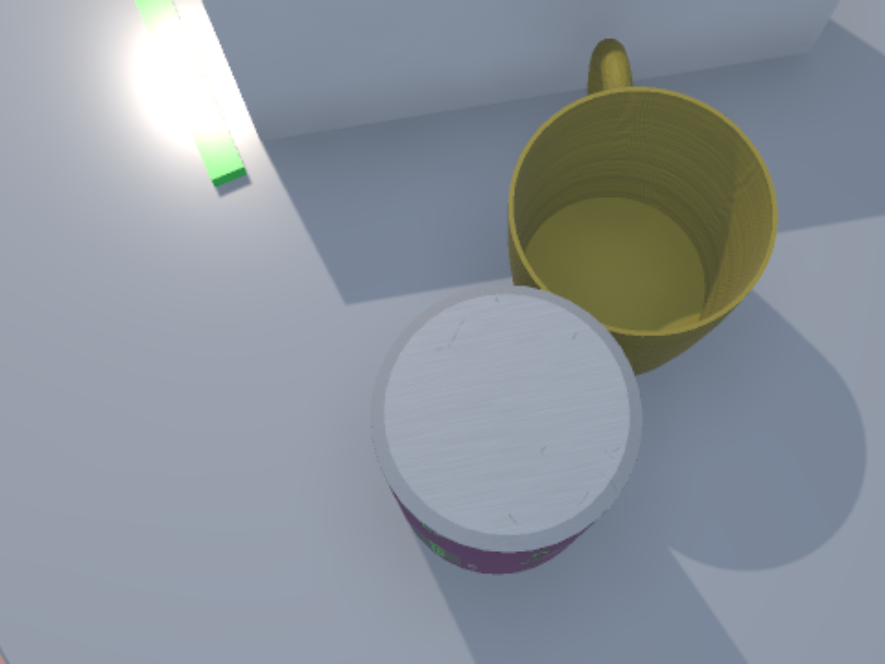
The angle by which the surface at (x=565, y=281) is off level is 0°.
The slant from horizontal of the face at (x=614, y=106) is 89°.
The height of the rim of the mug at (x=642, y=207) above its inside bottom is 74 mm.
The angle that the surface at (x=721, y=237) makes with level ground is 85°.
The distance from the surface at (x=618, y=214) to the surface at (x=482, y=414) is 156 mm.
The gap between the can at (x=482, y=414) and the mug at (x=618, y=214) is 5 mm.
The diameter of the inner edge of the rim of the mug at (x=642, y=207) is 81 mm.
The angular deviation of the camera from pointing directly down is 16°.
